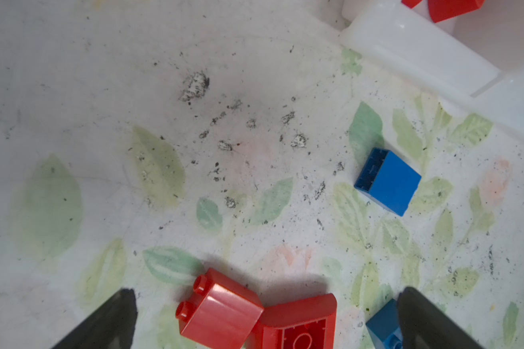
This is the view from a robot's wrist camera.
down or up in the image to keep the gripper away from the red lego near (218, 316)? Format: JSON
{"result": "up"}
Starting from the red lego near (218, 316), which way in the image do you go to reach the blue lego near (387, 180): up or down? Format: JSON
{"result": "up"}
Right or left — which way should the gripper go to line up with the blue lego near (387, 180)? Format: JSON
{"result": "right"}
